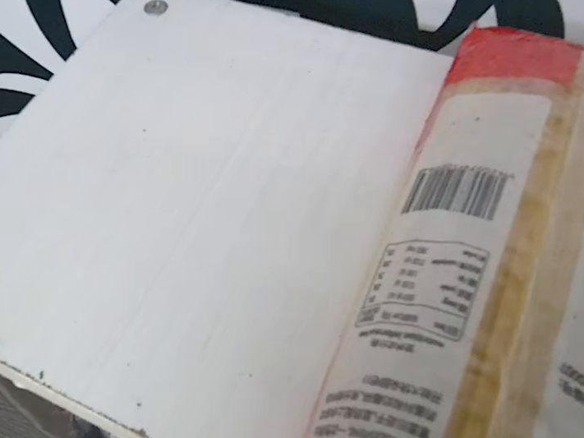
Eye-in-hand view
Behind the red-ended bag near (479,315), at a greater camera distance, sits the shelf near (154,215), by 5.7 cm.
From the viewpoint, the spot at pixel (36,66) is farther than the spot at pixel (510,128) by approximately 29.4 cm.
The spot at pixel (77,246) appears at a camera distance of 19.9 cm.
